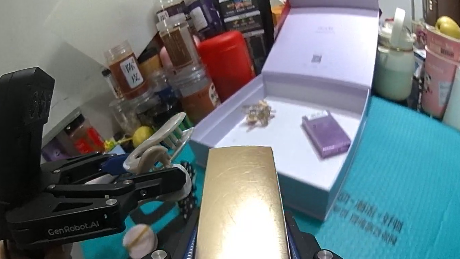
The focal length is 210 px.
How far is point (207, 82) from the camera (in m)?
0.38
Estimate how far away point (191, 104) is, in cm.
38.9
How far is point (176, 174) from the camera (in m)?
0.15
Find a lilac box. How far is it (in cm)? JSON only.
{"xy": [301, 189], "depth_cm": 21.0}
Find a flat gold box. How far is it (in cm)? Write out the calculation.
Pixel: (243, 216)
Opposite edges: (197, 227), (286, 227)
Size in pixels = 286 - 197 = 89 px
Real size: about 4.4 cm
Distance from the camera = focal length * real size / size in pixels = 210 * 4.4 / 89 = 10.4 cm
